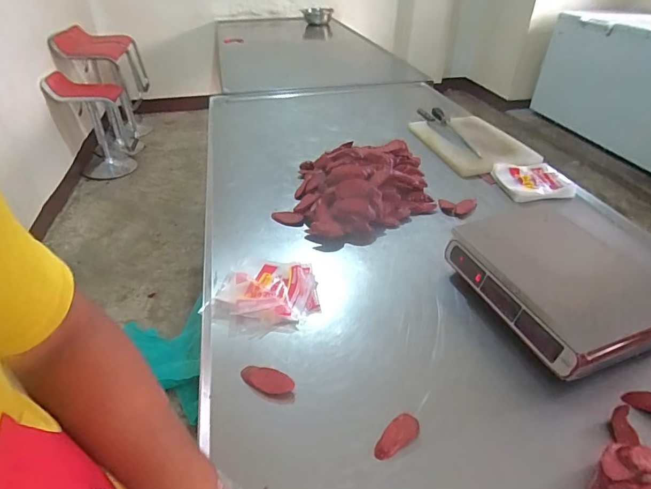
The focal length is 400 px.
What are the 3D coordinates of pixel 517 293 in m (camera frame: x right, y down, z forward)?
(0.354, 0.090, 0.733)

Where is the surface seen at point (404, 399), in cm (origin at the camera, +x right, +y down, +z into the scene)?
(13.0, 25.5, 65.4)

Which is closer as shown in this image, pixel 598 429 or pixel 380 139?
pixel 598 429

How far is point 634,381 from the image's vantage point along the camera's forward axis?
663 mm

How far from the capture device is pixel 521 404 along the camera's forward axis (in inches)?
25.62

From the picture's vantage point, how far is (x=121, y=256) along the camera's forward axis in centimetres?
219.7

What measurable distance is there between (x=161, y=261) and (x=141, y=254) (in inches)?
4.96

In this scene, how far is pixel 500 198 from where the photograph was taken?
1188mm

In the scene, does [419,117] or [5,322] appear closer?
[5,322]

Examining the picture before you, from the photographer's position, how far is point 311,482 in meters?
0.554

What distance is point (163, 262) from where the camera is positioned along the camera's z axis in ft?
7.112

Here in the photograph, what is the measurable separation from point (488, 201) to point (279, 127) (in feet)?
2.847

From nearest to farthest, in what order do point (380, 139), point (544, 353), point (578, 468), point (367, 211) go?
point (578, 468)
point (544, 353)
point (367, 211)
point (380, 139)

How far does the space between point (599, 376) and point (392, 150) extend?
0.871m

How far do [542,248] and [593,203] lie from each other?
43.8cm

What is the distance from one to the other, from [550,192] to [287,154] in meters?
0.852

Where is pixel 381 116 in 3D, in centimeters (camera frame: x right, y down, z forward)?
(23.1, -52.2, 162.8)

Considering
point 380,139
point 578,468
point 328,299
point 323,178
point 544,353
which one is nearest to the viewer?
point 578,468

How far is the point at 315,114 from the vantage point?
1661 mm

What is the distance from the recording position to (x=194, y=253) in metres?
2.172

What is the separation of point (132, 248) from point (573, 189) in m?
2.111

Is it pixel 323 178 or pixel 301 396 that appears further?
pixel 323 178

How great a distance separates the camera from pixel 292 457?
583 millimetres
